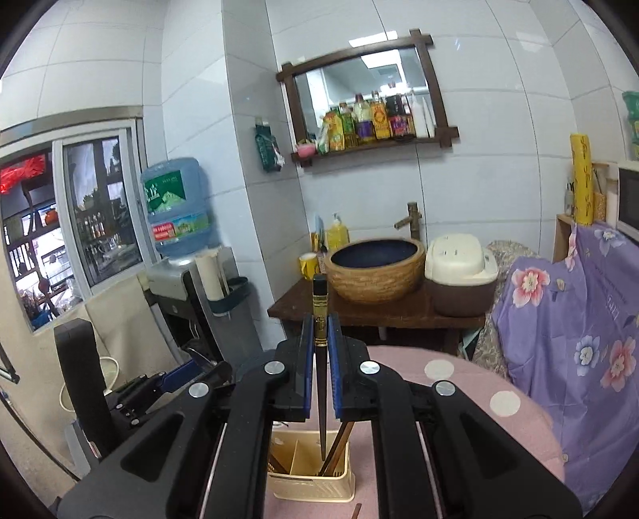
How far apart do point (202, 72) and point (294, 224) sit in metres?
0.855

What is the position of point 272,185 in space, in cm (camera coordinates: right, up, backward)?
(-20.4, 30.5, -99.9)

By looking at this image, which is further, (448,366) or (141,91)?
(141,91)

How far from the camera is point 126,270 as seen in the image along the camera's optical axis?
84.6 cm

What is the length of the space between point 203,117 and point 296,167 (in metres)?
0.530

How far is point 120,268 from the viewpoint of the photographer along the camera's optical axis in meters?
0.831

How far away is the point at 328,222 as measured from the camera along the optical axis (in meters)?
1.209

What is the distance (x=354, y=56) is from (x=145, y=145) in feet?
3.469

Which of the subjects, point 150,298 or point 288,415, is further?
point 150,298

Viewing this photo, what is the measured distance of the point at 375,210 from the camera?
3.584ft

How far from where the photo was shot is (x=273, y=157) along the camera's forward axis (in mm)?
913

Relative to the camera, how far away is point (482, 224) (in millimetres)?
907

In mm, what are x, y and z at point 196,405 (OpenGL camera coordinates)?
(-37, -44, -57)

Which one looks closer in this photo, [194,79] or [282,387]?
[282,387]

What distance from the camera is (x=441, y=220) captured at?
3.229 ft

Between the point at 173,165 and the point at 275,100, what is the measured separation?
59.7cm

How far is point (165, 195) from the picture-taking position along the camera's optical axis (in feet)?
2.435
